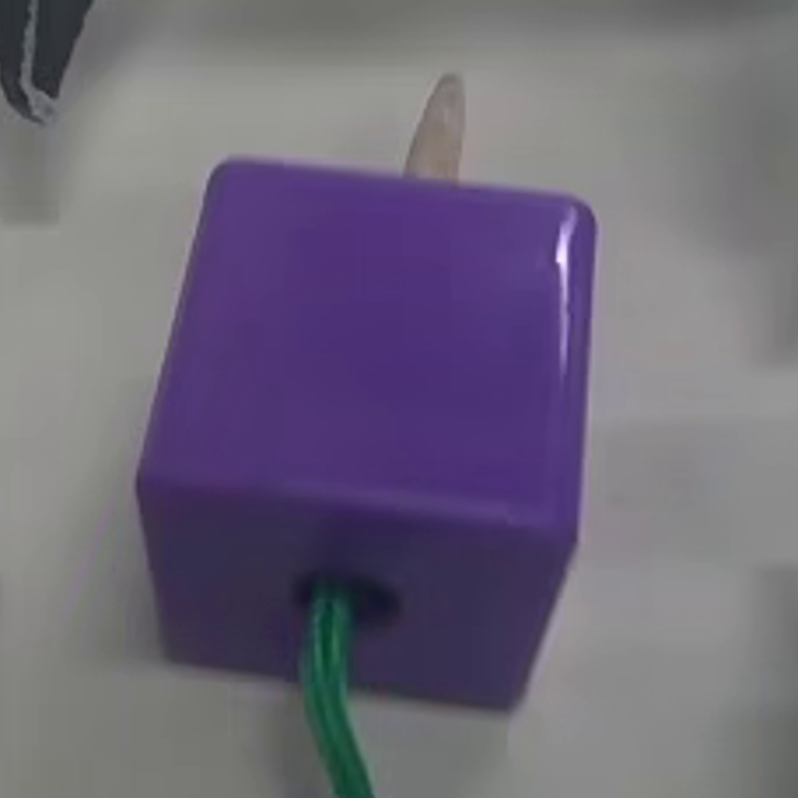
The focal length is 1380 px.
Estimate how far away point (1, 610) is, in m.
0.109
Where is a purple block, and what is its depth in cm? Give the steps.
Pixel: (372, 383)
Opposite edges: (160, 397), (583, 461)
Size in pixels = √((583 - 160)² + (461 - 397)²) = 428 px
Real size ≈ 2.8 cm
Distance from the camera = focal length × real size / size in pixels = 1380 × 2.8 / 428 = 9.0 cm
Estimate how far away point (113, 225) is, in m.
0.133
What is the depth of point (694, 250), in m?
0.129
